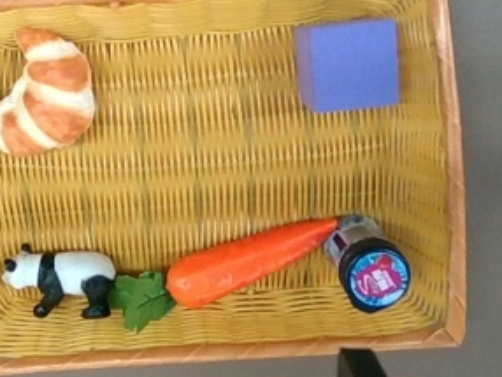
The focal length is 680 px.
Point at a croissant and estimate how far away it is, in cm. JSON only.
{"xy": [46, 111], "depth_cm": 50.0}
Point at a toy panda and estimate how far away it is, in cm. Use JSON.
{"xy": [78, 272], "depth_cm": 53.6}
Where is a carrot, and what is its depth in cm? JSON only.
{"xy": [206, 274], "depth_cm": 53.3}
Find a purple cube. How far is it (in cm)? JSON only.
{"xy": [346, 62], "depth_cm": 47.5}
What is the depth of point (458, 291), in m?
0.499
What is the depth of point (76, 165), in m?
0.555
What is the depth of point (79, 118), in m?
0.508
